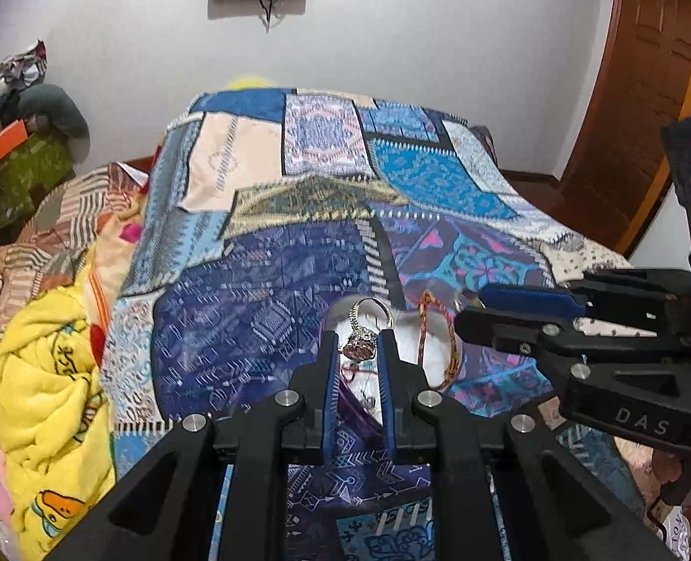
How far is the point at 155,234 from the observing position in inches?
12.49

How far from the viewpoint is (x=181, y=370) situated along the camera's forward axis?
0.650 feet

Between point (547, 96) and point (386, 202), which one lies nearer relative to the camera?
point (386, 202)

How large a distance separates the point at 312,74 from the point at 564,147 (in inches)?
71.00

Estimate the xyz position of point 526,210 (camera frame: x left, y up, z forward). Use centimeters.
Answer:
(-36.8, 13.9, 53.0)

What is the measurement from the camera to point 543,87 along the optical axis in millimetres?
1277

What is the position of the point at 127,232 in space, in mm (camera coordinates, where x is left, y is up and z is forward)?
(367, 74, 410)

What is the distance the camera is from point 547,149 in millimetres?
1642

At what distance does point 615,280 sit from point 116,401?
0.382 m

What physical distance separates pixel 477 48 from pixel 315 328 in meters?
1.629

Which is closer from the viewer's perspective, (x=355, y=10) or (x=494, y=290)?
(x=494, y=290)

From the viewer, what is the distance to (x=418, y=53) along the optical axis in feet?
3.641

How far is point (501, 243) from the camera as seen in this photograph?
0.327 m

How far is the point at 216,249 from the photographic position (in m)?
0.270

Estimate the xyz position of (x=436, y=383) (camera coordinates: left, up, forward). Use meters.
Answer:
(-0.059, -0.068, 0.186)

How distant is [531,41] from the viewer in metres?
1.050

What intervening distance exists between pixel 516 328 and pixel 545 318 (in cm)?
1.3

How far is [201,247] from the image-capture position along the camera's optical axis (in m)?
0.284

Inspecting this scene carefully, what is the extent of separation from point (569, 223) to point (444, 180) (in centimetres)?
167.3

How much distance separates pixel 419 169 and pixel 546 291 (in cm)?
50.5

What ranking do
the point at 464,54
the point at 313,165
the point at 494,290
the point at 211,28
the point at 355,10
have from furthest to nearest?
1. the point at 464,54
2. the point at 355,10
3. the point at 211,28
4. the point at 313,165
5. the point at 494,290

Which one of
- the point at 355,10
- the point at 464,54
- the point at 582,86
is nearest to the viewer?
the point at 355,10
